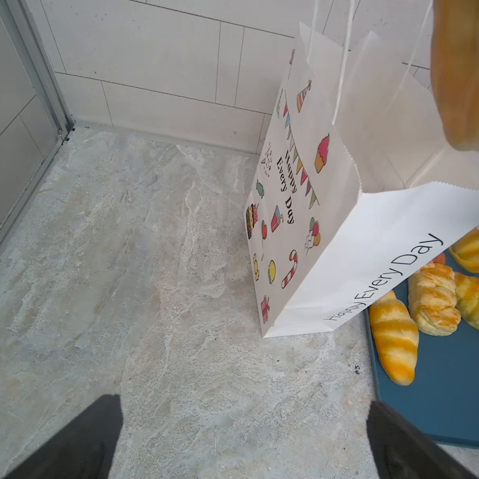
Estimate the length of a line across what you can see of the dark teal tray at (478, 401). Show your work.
Physical size ≈ 17.3 cm
Edges: (457, 445), (473, 328)
Apparent size = √((473 − 457)² + (445 − 328)²) = 118 px
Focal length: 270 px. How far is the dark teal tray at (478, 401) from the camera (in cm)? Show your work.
Distance = focal length × physical size ÷ apparent size = 270 × 17.3 ÷ 118 = 39.6 cm
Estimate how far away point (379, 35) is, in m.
0.419
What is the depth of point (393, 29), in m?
0.412
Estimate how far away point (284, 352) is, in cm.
37.5
